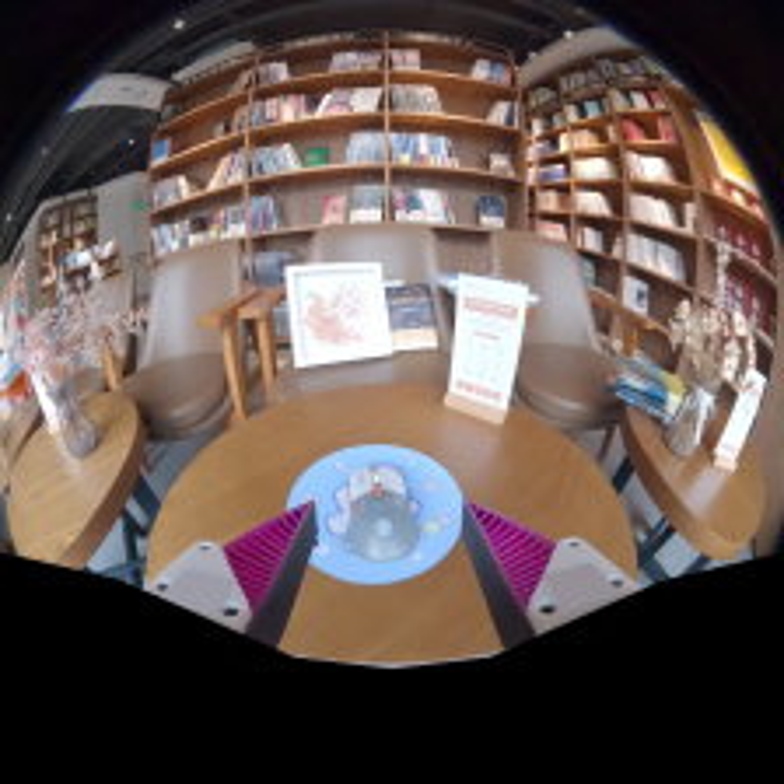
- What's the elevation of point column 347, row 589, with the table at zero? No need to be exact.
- 0 cm
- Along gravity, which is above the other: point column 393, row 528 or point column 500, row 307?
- Point column 500, row 307
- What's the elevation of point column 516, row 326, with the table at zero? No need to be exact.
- 16 cm
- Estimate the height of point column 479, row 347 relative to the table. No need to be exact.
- 11 cm
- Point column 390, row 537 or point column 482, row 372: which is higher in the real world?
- Point column 482, row 372
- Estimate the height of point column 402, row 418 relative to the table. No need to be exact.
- 0 cm
